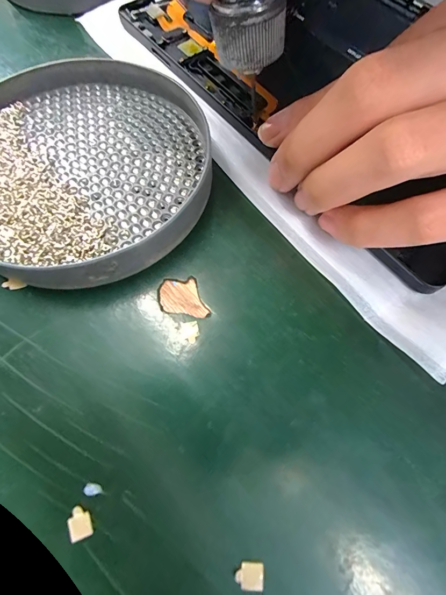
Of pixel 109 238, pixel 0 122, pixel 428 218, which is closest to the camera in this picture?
pixel 428 218

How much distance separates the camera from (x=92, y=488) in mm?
96

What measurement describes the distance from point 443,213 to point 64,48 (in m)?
0.225

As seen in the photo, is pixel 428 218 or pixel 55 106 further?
pixel 55 106

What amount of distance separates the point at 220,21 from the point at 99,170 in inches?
2.91

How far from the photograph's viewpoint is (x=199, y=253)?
0.424 ft

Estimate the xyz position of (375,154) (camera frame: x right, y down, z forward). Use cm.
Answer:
(4.3, -4.0, 8.5)

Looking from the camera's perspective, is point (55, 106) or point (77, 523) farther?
point (55, 106)

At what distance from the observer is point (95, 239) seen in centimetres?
12.1

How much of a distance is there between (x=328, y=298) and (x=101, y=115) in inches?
5.48

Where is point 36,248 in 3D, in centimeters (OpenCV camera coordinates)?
(-7.2, -1.9, 11.6)

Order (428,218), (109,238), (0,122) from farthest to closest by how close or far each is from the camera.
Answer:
(0,122) → (109,238) → (428,218)

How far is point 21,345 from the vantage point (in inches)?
4.47

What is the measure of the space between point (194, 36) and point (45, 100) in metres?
0.096

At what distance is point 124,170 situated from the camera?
136mm

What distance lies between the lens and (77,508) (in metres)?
0.093

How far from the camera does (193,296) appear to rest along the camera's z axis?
12.4cm

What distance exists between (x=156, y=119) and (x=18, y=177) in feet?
0.225

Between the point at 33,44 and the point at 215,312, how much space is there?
0.672 feet

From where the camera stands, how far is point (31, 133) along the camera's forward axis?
0.144 m

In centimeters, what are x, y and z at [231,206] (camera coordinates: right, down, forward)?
(0.4, -4.1, 13.8)

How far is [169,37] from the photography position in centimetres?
17.9

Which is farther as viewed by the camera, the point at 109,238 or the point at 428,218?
the point at 109,238
